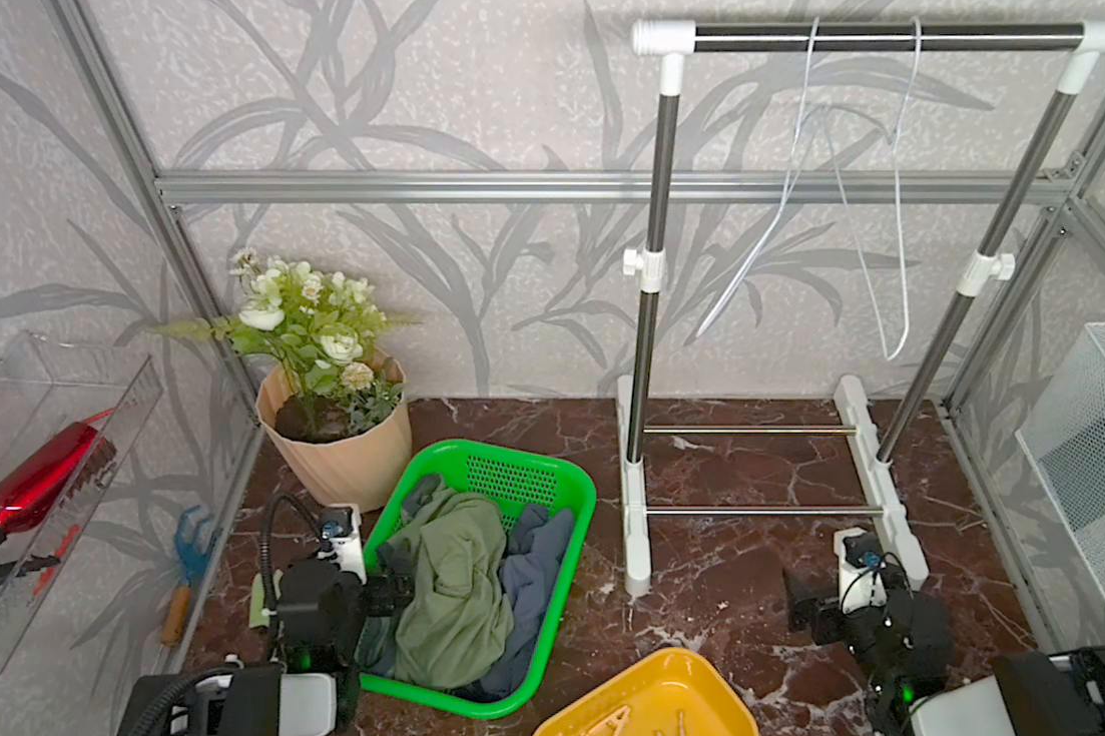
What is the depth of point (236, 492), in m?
1.158
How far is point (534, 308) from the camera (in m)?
1.140
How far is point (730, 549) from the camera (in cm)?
105.0
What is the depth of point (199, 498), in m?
1.122
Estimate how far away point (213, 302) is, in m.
1.092
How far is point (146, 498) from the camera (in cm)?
98.9
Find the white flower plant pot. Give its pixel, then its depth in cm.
(333, 392), 99.5 cm
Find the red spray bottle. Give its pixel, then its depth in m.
(50, 476), 0.681 m
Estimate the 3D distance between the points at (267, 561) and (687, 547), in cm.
57.6
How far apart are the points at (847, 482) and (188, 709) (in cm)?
93.3
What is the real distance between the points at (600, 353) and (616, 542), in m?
0.330
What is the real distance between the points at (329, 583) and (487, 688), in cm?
26.9
